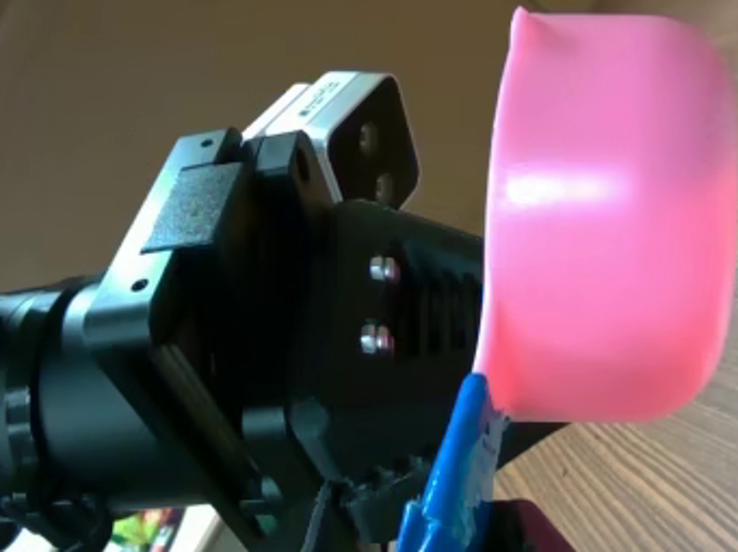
How wide do my fingers need to spread to hold the pink scoop, in centimetres?

Probably around 3.6 cm.

distance from camera to the pink scoop, in centimetres?

The pink scoop sits about 10.0 cm away.

What is the longest measurement of the pink scoop, in centimetres?

It measures roughly 6.6 cm.

